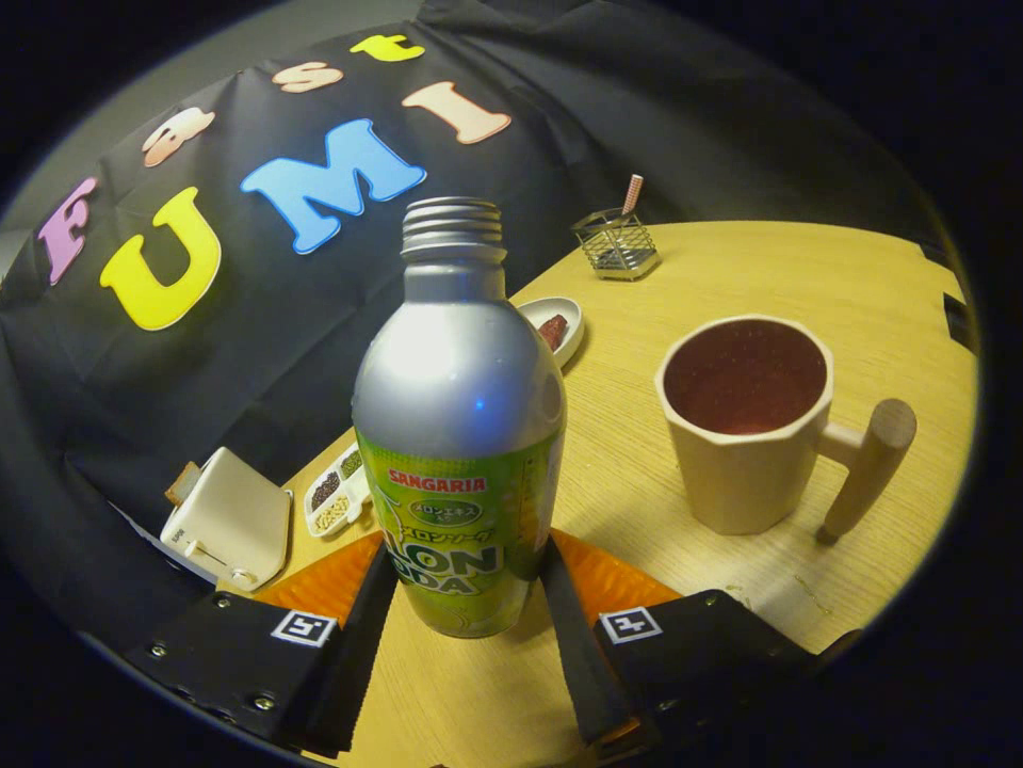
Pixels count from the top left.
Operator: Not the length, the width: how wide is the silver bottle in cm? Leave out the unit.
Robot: 5.8
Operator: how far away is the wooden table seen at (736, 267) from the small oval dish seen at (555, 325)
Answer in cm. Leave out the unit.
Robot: 28.6
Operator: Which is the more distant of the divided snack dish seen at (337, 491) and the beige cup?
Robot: divided snack dish
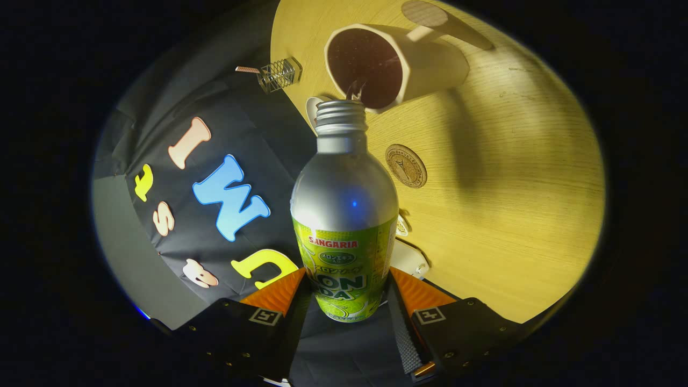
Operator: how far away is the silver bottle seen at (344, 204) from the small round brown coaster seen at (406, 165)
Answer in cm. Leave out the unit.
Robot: 27.2
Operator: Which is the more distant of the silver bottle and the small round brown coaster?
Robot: small round brown coaster
